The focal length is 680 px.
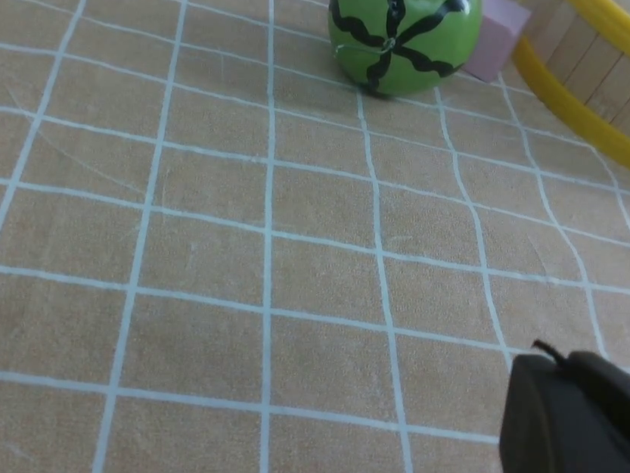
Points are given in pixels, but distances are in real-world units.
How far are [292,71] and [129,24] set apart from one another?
7.9 centimetres

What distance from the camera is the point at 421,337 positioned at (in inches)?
9.46

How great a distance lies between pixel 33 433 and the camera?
168 millimetres

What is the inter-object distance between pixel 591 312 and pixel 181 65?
0.669ft

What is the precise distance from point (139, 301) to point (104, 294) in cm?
1.1

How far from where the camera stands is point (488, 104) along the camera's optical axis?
376 mm

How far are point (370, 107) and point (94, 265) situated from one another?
0.172 meters

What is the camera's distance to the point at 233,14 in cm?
35.2

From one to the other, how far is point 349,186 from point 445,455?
118 mm

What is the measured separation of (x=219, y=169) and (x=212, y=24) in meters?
0.108

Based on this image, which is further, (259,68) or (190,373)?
(259,68)

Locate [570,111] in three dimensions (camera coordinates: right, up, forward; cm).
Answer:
(14.1, 6.9, 38.4)

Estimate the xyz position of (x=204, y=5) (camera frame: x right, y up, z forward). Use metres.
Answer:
(-0.057, 0.118, 0.348)

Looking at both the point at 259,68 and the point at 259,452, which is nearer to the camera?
the point at 259,452

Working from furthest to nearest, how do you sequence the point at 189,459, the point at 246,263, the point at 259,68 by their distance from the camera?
the point at 259,68 > the point at 246,263 > the point at 189,459

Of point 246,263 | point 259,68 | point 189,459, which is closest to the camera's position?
point 189,459

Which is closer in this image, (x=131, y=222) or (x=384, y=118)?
(x=131, y=222)

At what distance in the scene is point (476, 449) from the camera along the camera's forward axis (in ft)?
0.712

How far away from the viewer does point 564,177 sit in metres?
0.350

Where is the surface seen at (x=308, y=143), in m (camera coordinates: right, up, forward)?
(-0.003, 0.041, 0.297)

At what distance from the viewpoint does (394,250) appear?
26.7 centimetres

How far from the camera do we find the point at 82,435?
0.172 meters

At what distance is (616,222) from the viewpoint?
33.8 centimetres
